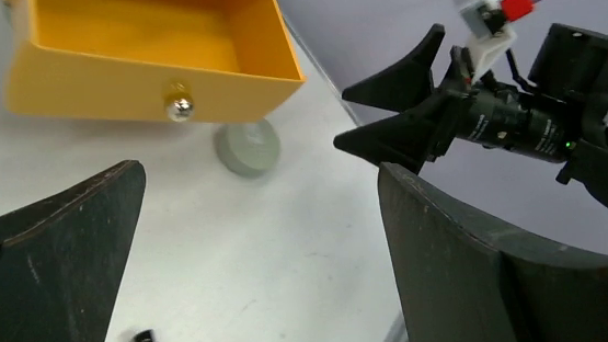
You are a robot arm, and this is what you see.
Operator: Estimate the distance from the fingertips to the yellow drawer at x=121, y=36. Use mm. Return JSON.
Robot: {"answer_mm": 279}
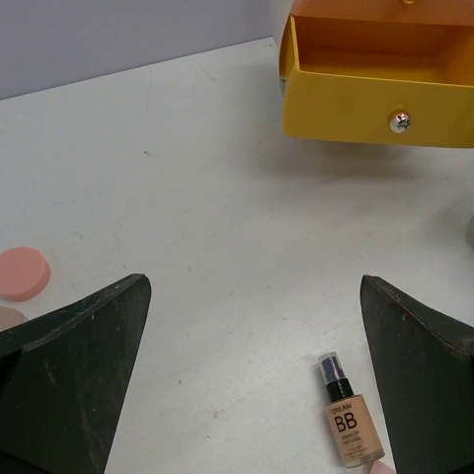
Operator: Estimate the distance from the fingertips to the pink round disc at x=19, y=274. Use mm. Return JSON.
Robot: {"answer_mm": 341}
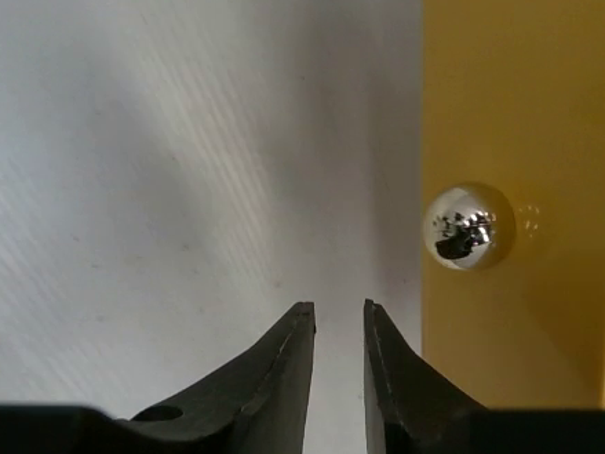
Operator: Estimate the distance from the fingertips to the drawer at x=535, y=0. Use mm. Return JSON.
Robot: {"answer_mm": 91}
